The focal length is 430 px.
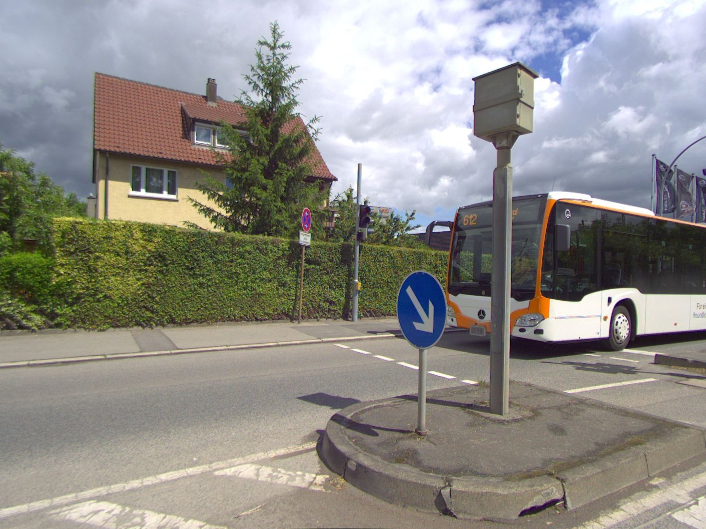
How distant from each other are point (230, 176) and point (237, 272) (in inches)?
248

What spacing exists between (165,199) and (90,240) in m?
13.7

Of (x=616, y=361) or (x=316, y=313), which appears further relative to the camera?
(x=316, y=313)

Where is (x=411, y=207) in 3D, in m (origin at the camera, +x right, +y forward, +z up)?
(3.58, 26.83, 3.35)

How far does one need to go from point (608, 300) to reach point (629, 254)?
4.49 meters

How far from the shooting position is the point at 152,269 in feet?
30.8

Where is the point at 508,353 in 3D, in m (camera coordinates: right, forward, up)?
(2.91, 8.17, -1.60)

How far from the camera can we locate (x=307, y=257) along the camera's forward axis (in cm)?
1148

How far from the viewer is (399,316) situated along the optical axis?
3.80m

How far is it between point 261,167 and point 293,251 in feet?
15.0

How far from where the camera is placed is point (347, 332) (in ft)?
32.5

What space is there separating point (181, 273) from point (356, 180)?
5.16 metres

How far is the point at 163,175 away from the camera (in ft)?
70.5

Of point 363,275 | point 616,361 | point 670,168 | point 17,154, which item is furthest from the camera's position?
point 670,168

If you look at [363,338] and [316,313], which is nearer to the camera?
[363,338]

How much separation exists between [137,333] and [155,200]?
14271mm

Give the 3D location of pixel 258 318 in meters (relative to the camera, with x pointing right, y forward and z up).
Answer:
(-2.36, 10.79, -1.30)

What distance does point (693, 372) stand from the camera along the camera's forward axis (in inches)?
262

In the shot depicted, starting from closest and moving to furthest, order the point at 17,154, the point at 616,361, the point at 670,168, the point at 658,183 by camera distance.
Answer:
the point at 616,361 → the point at 17,154 → the point at 658,183 → the point at 670,168

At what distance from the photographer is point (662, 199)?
24387mm

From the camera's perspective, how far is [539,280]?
7895 millimetres

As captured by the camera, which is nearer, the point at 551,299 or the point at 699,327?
the point at 551,299

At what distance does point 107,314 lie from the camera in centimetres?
893
